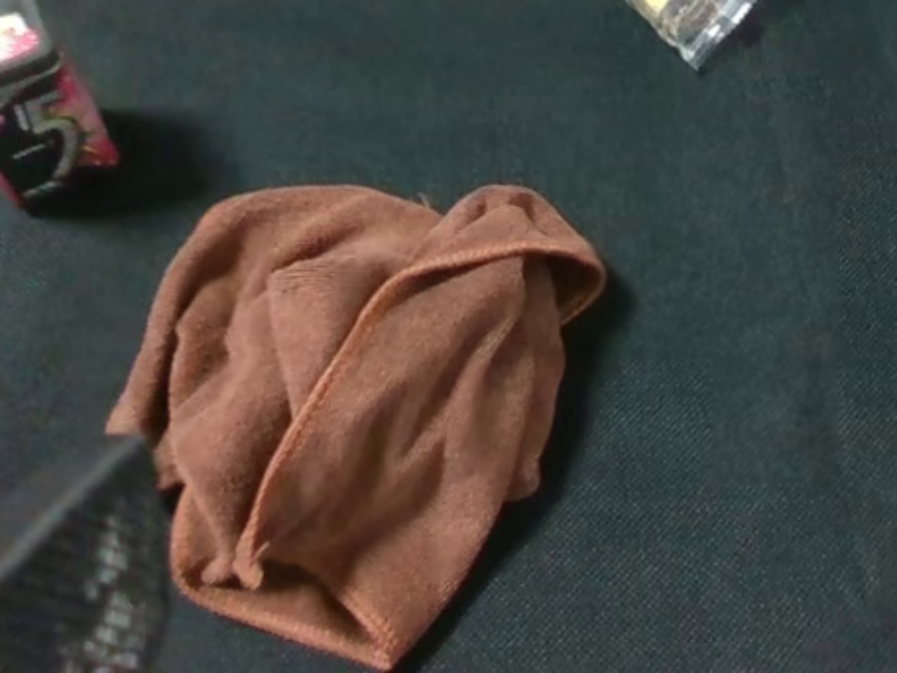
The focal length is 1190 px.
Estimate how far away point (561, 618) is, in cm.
38.6
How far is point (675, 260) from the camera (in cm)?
45.4
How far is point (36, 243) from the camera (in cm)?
45.6
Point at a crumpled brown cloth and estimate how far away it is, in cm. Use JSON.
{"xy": [358, 396], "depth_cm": 35.7}
